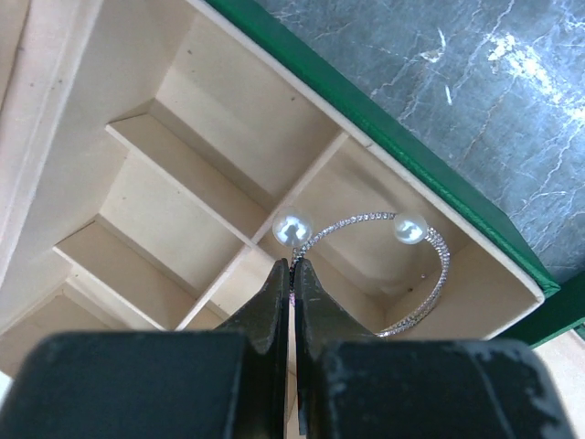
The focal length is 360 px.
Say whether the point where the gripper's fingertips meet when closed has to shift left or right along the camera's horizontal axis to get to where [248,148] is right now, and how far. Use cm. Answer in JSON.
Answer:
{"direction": "left", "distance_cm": 2.2}

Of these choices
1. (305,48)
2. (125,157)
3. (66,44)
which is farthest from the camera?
(125,157)

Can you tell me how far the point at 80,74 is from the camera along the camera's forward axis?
0.388 feet

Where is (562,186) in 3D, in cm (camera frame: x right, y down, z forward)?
(11.6, -1.5, 15.5)

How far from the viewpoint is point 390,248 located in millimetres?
178

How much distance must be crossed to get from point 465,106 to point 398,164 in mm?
69

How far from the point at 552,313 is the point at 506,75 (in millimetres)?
110

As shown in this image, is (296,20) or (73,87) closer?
(73,87)

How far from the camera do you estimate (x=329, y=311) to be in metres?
0.090

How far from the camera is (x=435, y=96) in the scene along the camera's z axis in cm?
15.1

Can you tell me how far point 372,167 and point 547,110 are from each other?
7.3 cm

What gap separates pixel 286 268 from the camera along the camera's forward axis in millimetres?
130

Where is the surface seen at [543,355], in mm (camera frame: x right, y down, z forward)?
(129, 71, 186)

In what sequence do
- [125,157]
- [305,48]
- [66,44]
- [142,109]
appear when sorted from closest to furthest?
[66,44] → [305,48] → [142,109] → [125,157]

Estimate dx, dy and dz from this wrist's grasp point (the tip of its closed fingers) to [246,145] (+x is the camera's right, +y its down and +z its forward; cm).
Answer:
(-2.3, -5.5, 2.3)

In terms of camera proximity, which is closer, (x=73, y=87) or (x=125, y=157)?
(x=73, y=87)

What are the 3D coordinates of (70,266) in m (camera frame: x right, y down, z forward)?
(-0.146, 0.029, 0.229)

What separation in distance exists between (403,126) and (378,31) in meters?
0.040

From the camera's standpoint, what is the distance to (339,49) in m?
0.152

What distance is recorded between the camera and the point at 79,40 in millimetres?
113

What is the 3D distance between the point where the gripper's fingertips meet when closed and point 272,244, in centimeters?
1.8

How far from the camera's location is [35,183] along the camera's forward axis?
0.140 m

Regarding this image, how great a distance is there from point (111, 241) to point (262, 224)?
0.109m

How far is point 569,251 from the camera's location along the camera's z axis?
0.165m

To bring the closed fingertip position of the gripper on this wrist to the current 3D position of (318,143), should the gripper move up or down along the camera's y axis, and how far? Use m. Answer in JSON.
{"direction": "up", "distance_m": 0.054}

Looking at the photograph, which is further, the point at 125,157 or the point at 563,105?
the point at 125,157
